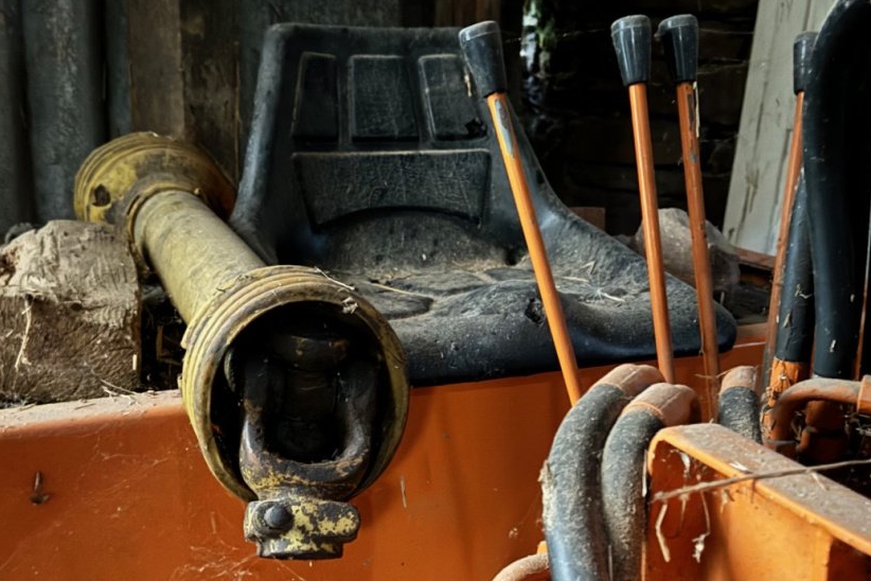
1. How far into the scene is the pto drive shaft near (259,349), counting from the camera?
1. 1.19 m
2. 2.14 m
1
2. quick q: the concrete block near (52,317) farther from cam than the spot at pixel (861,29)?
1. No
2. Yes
2
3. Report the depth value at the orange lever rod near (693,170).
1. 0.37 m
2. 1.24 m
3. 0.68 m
2
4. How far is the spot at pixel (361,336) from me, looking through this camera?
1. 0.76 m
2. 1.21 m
2
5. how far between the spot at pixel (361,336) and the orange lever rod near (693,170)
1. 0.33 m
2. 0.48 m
1
